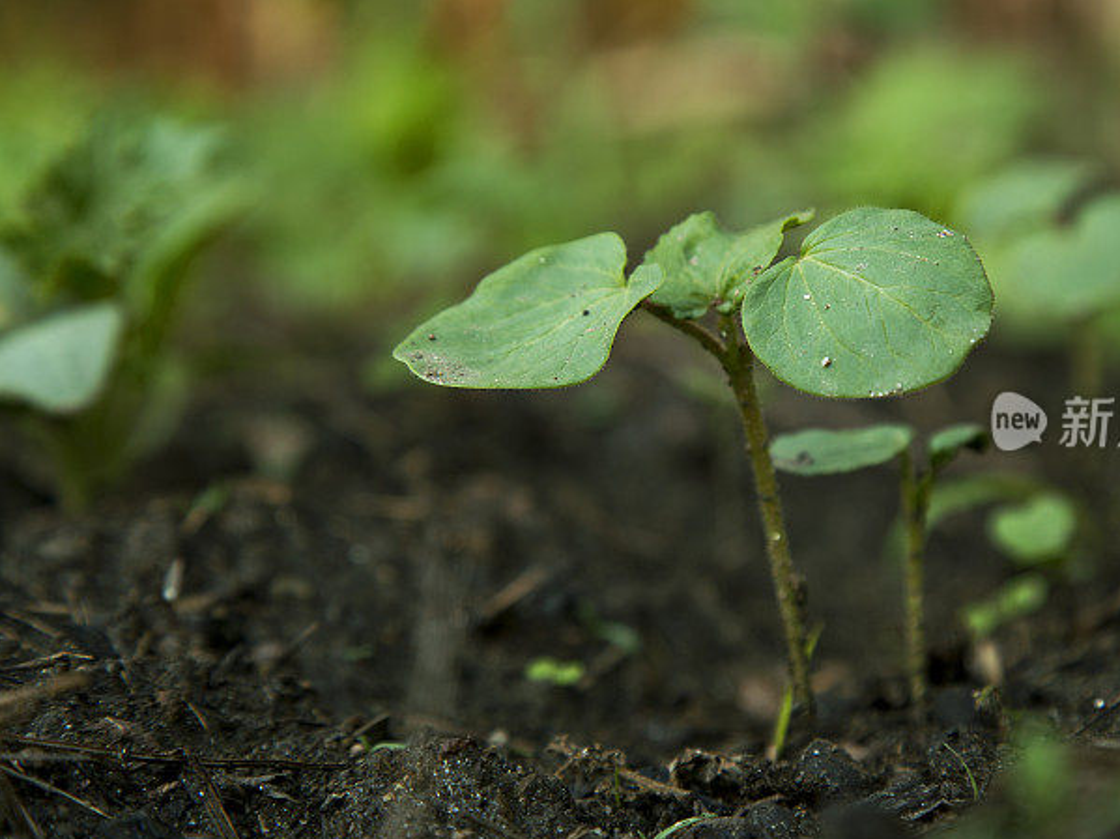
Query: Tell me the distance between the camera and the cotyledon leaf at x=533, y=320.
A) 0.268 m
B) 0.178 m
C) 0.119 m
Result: B
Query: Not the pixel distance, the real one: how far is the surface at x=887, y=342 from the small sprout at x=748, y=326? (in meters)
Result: 0.014 m
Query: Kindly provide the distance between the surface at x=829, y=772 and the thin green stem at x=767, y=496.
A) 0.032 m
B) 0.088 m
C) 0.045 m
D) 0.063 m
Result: A
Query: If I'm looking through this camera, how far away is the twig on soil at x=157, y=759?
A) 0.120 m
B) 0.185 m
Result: B
